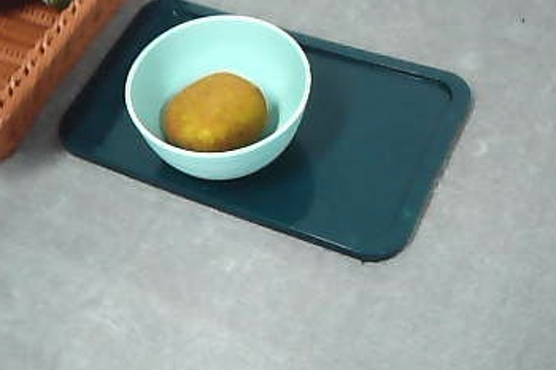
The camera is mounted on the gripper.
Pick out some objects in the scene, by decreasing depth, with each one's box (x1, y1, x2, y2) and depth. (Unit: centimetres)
light green bowl: [125, 16, 311, 179], 49.2 cm
brown potato: [162, 73, 268, 152], 46.6 cm

